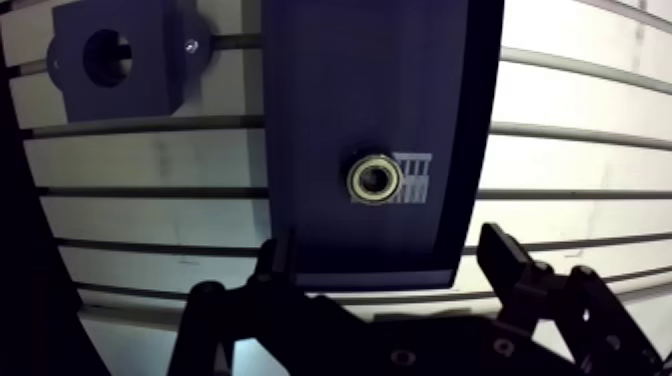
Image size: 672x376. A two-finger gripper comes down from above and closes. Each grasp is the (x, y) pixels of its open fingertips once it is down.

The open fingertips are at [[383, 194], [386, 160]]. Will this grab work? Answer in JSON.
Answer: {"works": false, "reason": "too_narrow"}

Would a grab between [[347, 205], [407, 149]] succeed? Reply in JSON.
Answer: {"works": true}

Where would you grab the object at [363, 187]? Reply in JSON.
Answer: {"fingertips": [[331, 188], [417, 165]]}

